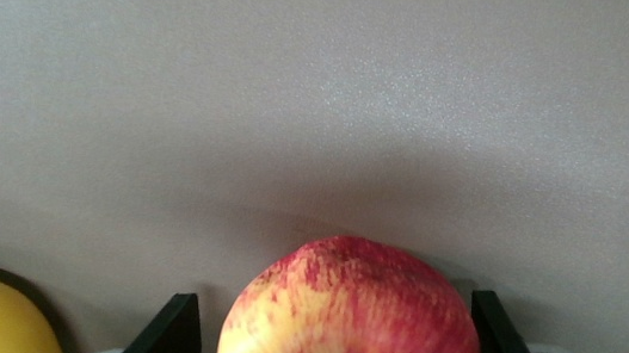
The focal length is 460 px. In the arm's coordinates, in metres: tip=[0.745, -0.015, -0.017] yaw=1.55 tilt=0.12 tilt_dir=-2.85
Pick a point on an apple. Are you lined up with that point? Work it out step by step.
Apple: pixel (345, 333)
Spot straight below the gripper: (337, 302)
Error right in the image ~ 0.009 m
Error up in the image ~ 0.013 m (as if seen from straight overhead; perspective puts the point's pixel below the landing spot)
Image right, in the arm's axes = (cos(yaw), sin(yaw)) = (cos(1.55), sin(1.55)) = (0.021, 1.000)
Image up, in the arm's axes = (-sin(yaw), cos(yaw)) = (-1.000, 0.021)
Move = error right * image right + error up * image up = 0.009 * (0.021, 1.000) + 0.013 * (-1.000, 0.021) = (-0.013, 0.009) m
Goal = tip + move = (0.745, -0.015) + (-0.013, 0.009) = (0.732, -0.006) m
Distance to move = sqrt((-0.013)**2 + 0.009**2) = 0.016 m
Lined up (within 0.02 m)? 0.016 < 0.02, so yes
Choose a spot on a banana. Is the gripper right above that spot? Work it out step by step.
Banana: pixel (12, 344)
Spot straight below the gripper: (337, 302)
Error right in the image ~ -0.096 m
Error up in the image ~ -0.003 m
Image right, in the arm's axes = (cos(yaw), sin(yaw)) = (cos(1.55), sin(1.55)) = (0.021, 1.000)
Image up, in the arm's axes = (-sin(yaw), cos(yaw)) = (-1.000, 0.021)
Move = error right * image right + error up * image up = -0.096 * (0.021, 1.000) + (-0.003) * (-1.000, 0.021) = (0.001, -0.096) m
Goal = tip + move = (0.745, -0.015) + (0.001, -0.096) = (0.746, -0.111) m
Distance to move = sqrt(0.001**2 + (-0.096)**2) = 0.096 m
Lined up (within 0.02 m)? 0.096 >= 0.02, so no
